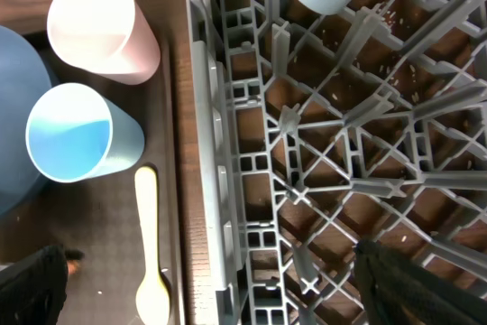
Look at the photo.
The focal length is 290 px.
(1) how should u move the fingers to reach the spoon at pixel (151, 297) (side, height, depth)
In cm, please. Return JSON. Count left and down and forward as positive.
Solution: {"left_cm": 5.2, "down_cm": 16.7, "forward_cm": 13.1}
